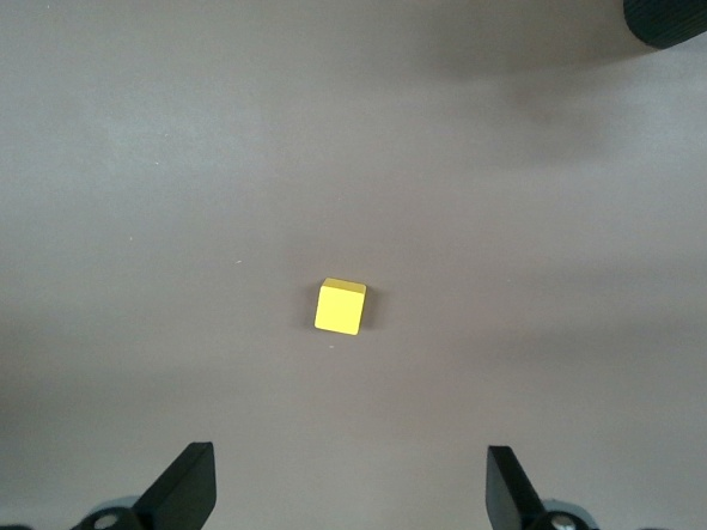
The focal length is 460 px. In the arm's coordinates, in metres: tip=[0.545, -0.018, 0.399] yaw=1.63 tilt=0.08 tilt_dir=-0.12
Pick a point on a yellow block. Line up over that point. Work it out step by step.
Yellow block: pixel (341, 298)
Spot straight below the gripper: (378, 274)
Offset right in the picture: about -0.040 m
Offset up in the picture: about -0.020 m
Picture right, in the arm's axes = (cos(yaw), sin(yaw)) = (cos(1.63), sin(1.63)) = (-0.059, 0.998)
Picture up, in the arm's axes = (-sin(yaw), cos(yaw)) = (-0.998, -0.059)
Move = offset right * picture right + offset up * picture up = -0.040 * (-0.059, 0.998) + (-0.020) * (-0.998, -0.059) = (0.022, -0.039) m
New position = tip + move = (0.545, -0.018) + (0.022, -0.039) = (0.567, -0.057) m
Distance to move = sqrt(0.022^2 + (-0.039)^2) = 0.045 m
Lined up to begin with (within 0.02 m)? 0.045 >= 0.02, so no
